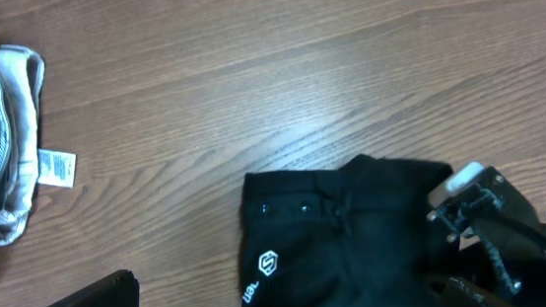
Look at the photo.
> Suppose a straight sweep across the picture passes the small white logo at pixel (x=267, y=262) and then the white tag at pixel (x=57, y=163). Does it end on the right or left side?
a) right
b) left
b
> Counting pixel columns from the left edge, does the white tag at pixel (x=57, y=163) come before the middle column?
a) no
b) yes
b
